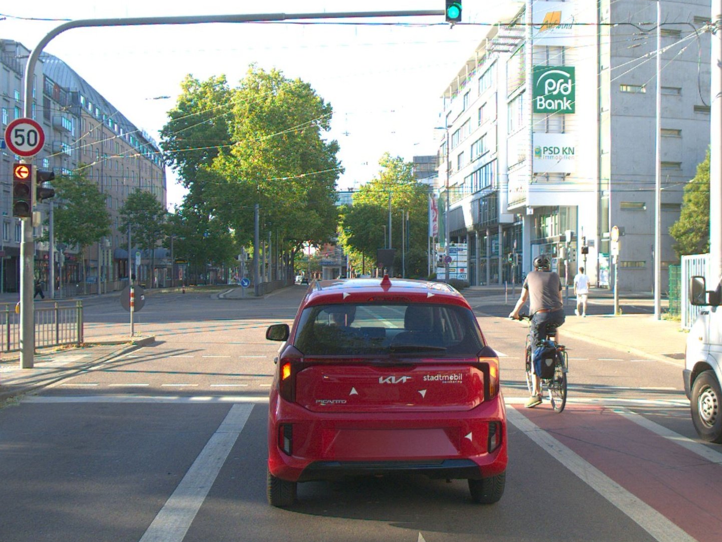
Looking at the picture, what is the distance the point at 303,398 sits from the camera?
5.10m

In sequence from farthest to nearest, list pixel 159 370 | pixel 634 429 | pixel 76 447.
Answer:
pixel 159 370
pixel 634 429
pixel 76 447

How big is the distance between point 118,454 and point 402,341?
10.6 feet

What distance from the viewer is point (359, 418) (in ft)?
16.5

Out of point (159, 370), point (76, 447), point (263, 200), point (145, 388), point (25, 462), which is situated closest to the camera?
point (25, 462)

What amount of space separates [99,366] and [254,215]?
170 feet

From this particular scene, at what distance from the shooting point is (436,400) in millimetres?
5093

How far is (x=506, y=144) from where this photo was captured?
75.0m

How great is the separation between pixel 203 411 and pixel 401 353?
4655mm

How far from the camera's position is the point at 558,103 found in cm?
6596

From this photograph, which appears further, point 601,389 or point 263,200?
point 263,200

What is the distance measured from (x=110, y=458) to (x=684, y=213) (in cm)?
5665

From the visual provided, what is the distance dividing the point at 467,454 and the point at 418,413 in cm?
40

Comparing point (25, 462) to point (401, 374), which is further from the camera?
point (25, 462)

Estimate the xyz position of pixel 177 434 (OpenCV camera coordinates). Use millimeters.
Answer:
(-1773, 1510, 7932)

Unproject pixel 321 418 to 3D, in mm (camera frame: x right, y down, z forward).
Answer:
(-247, 876, 5075)

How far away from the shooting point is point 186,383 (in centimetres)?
1152

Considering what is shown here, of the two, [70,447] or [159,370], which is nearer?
[70,447]

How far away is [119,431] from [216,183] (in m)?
58.2

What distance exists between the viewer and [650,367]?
46.7ft

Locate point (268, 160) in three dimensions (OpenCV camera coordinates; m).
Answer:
(-6.96, -7.94, 61.76)

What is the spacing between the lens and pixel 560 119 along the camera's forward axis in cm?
6634

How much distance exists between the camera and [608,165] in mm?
61381
